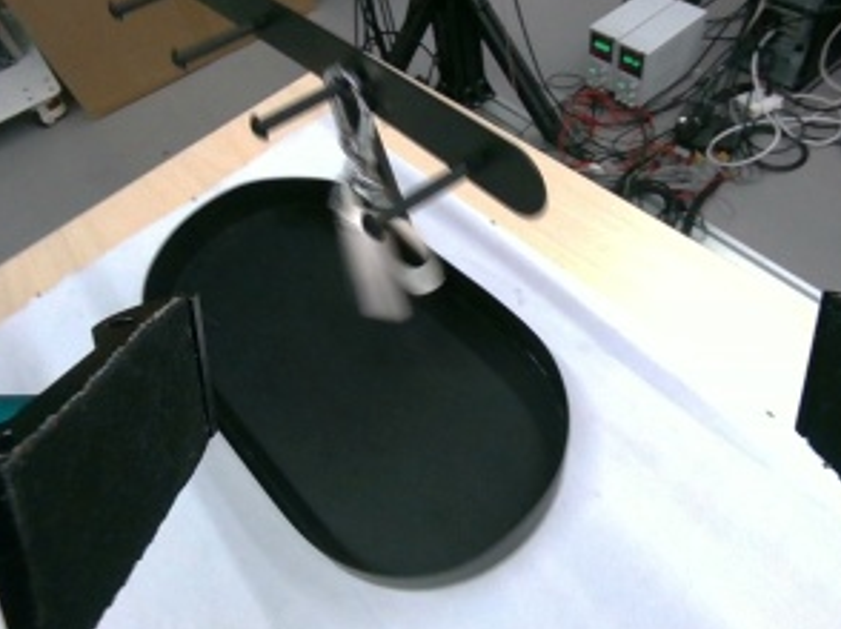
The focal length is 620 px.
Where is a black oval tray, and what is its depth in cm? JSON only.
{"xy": [393, 421], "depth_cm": 33.6}
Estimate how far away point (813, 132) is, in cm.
127.4
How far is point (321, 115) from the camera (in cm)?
52.9
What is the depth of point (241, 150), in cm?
53.1
